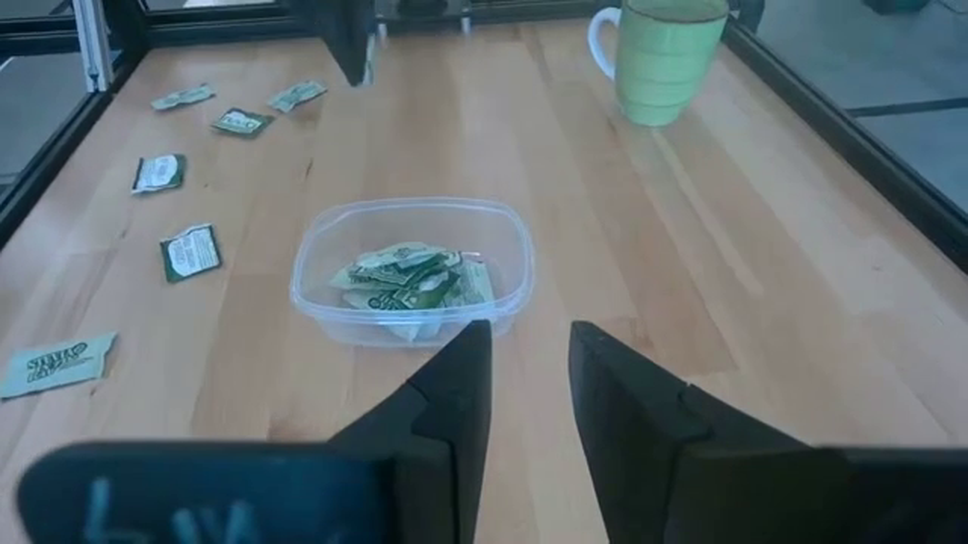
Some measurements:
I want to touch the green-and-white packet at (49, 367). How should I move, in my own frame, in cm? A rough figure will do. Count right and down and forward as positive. [-28, 11, 17]
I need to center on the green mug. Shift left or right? right
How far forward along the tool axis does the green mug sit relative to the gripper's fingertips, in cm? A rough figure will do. 35
